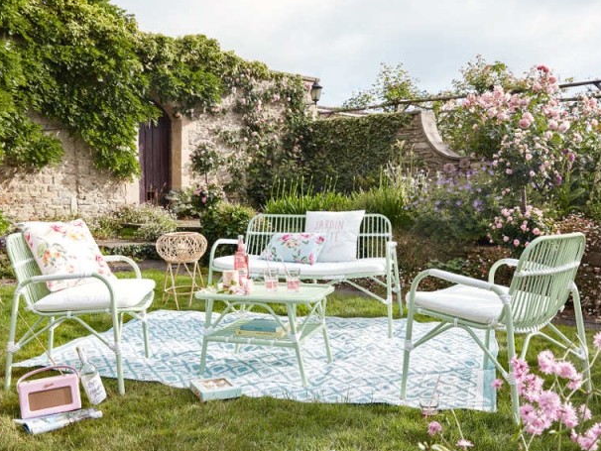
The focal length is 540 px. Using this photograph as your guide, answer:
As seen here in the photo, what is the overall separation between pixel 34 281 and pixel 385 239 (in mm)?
3132

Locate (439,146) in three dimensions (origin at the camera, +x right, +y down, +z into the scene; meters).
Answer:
(2.07, -1.18, 8.03)

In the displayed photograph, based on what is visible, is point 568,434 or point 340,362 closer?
point 568,434

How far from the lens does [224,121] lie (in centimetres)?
990

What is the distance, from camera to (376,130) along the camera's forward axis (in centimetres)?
903

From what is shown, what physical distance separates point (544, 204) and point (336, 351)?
2832mm

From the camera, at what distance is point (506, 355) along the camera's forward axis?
3320mm

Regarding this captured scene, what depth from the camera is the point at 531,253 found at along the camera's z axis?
237 cm

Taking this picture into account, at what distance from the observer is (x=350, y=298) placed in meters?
4.99

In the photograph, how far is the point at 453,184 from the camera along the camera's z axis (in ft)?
18.9

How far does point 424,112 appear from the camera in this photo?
8482 millimetres

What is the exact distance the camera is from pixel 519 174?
5057 millimetres

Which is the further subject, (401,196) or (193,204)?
(193,204)

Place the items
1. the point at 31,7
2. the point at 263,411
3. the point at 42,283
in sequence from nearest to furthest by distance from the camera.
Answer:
the point at 263,411, the point at 42,283, the point at 31,7

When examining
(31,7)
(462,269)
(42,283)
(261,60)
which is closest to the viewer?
(42,283)

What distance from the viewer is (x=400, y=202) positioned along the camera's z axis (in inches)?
235

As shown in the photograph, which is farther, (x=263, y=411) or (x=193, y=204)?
(x=193, y=204)

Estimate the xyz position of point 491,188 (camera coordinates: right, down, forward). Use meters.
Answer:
(1.92, -0.37, 5.42)

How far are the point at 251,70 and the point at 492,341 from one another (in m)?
7.80

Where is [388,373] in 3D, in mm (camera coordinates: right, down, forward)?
(495, 832, 3042)

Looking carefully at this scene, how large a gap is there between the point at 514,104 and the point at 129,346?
4.16m

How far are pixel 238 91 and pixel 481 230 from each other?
617 centimetres

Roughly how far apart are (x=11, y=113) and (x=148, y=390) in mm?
5918
